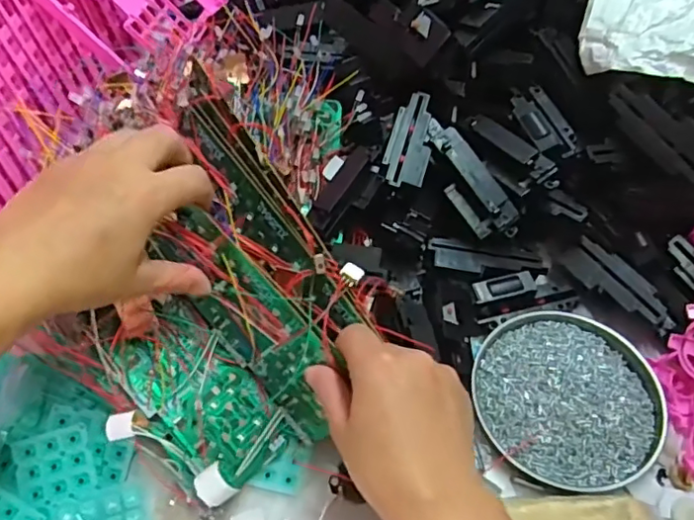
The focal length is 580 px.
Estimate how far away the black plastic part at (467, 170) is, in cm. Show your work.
Endpoints: (430, 119), (516, 232)
Actual span ≈ 11.6 cm
Span in pixels = √((516 − 430)² + (232 − 119)²) = 142 px
Depth = focal length × actual span / span in pixels = 580 × 11.6 / 142 = 47.4 cm
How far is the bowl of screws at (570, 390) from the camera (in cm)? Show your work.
Endpoints: (472, 400), (665, 400)
Actual span ≈ 14.4 cm
Span in pixels = 665 − 472 = 193 px
Depth = focal length × actual span / span in pixels = 580 × 14.4 / 193 = 43.3 cm
